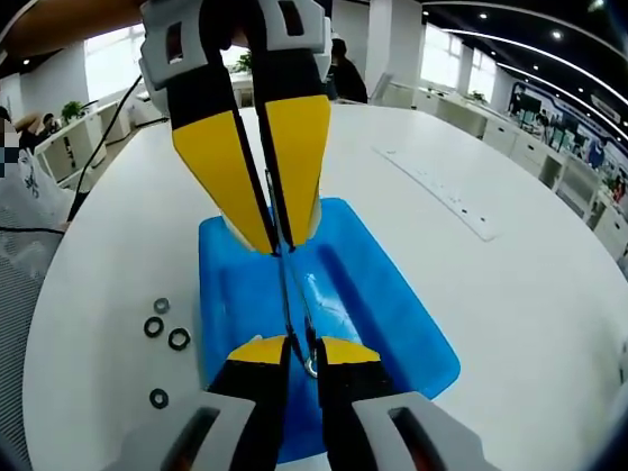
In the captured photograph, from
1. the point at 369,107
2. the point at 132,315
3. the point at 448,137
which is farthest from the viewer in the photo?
the point at 369,107

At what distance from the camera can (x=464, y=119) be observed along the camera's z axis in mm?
2288

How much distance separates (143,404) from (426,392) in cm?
17.8

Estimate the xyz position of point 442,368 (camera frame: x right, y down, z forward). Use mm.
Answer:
(69, 72, 101)

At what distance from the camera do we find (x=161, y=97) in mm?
60

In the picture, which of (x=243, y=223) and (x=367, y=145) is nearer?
(x=243, y=223)

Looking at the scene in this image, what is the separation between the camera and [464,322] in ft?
0.565

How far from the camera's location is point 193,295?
0.586 feet

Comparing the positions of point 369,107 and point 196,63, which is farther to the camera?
point 369,107

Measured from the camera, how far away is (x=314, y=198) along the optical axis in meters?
0.072

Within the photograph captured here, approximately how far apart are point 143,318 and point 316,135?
0.194 m

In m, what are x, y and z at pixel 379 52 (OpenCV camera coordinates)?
(1.145, -3.116, 3.074)

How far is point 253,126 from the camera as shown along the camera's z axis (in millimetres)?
526

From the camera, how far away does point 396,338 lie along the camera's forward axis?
0.469 feet

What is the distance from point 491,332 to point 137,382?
0.296 m

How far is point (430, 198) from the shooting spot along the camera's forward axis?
0.322 m

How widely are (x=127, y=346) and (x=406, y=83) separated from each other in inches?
188.78
